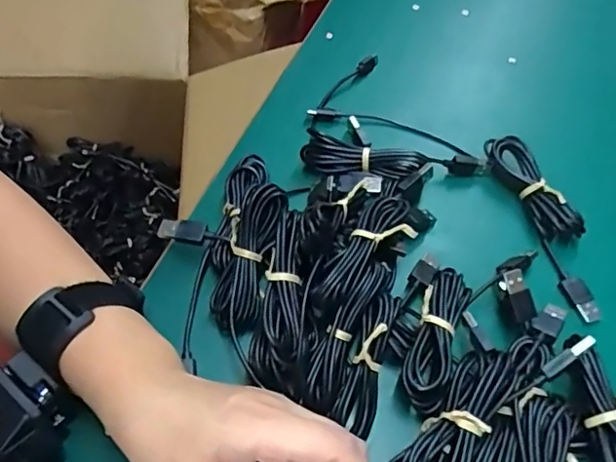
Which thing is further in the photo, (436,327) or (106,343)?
(436,327)

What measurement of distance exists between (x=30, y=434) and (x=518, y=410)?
0.812ft

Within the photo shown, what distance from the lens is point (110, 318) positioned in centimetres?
29.8

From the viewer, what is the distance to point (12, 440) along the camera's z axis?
10.61 inches

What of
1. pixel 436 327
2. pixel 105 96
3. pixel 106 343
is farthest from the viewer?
pixel 105 96

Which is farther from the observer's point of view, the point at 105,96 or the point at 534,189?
the point at 105,96

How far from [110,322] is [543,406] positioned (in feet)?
0.764

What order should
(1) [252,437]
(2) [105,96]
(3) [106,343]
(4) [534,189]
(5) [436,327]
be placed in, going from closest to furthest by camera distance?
(1) [252,437] → (3) [106,343] → (5) [436,327] → (4) [534,189] → (2) [105,96]

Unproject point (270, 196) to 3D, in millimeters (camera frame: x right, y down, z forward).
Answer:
(-23, -22, 344)

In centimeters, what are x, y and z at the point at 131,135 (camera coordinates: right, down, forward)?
(-30.9, -16.6, 95.9)

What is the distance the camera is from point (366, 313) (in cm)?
31.6

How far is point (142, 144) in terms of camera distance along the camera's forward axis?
965 millimetres

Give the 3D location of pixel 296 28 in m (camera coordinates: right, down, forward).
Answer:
(-0.021, -0.373, 1.014)

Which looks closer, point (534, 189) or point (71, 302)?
point (71, 302)

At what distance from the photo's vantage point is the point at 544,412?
0.287 m

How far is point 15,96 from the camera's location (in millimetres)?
890

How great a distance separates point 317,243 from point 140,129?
2.417 ft

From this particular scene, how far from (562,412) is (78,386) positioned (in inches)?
9.82

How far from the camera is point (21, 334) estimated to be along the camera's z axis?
298mm

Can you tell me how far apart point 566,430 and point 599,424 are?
2.0cm

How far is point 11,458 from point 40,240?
12.8cm

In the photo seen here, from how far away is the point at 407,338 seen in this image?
32.8 centimetres

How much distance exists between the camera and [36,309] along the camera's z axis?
29.9 cm
